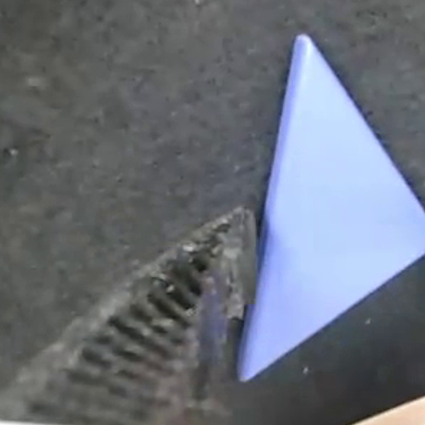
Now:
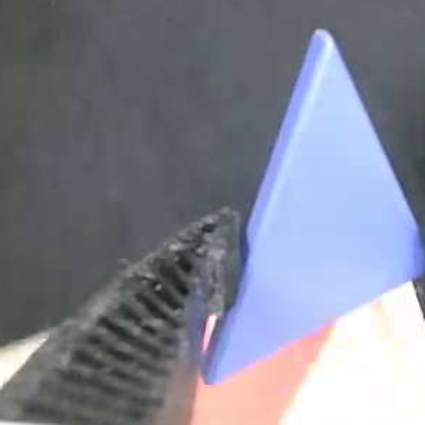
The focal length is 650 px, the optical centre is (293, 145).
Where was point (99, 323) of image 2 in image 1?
on the gripper
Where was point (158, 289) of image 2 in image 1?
on the gripper
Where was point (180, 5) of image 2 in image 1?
[178, 120]
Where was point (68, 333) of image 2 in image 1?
on the gripper
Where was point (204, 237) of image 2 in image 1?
on the gripper
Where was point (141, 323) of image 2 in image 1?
on the gripper
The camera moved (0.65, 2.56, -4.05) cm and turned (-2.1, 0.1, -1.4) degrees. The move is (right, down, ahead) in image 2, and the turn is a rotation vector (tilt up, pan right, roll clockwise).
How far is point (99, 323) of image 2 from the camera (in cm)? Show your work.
In image 1: it moves with the camera, so can't triangulate
Depth ≈ 9.6 cm
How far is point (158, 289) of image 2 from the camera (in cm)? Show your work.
In image 1: it moves with the camera, so can't triangulate
Depth ≈ 10.5 cm
